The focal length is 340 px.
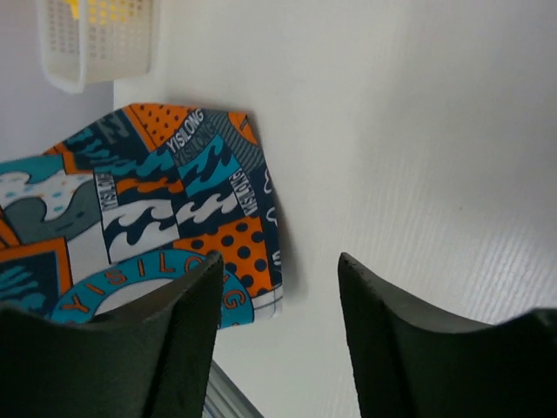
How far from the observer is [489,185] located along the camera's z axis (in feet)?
0.726

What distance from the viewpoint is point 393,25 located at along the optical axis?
25.2 cm

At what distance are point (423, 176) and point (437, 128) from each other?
0.036 metres

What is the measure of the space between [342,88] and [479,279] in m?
0.186

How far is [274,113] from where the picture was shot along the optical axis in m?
0.353

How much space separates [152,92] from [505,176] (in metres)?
0.506

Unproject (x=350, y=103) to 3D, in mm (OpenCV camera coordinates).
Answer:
(61, -99, 288)

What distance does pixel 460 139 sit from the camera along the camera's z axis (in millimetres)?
230

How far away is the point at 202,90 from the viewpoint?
1.447 ft

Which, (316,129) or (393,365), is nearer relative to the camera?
(393,365)

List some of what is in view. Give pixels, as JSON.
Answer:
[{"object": "printed shorts", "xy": [157, 196]}]

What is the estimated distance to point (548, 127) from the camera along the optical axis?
0.196 m

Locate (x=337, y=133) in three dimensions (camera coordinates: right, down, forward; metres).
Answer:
(0.052, -0.076, 0.302)

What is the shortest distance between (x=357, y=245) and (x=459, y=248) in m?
0.085

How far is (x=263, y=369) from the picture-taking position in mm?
426

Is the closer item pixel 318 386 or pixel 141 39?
pixel 318 386

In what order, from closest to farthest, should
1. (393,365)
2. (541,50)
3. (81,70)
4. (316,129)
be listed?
(393,365), (541,50), (316,129), (81,70)

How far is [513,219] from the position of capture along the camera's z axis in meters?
0.214
